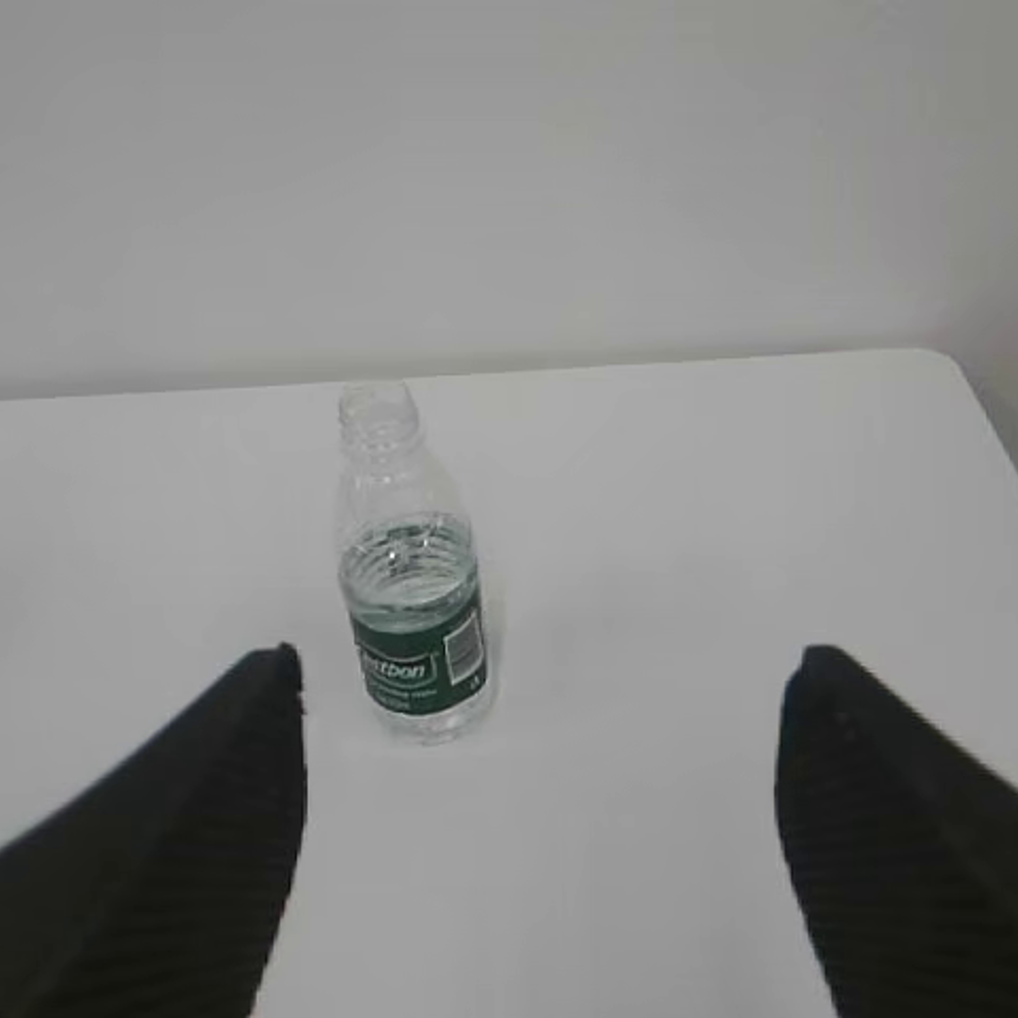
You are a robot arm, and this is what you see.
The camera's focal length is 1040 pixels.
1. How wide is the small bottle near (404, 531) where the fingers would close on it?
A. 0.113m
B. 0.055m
B. 0.055m
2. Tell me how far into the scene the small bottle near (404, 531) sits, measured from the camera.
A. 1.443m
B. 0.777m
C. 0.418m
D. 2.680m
C. 0.418m
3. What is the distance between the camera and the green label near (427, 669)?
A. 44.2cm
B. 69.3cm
A. 44.2cm
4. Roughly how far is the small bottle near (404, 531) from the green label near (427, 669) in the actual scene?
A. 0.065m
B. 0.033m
A. 0.065m
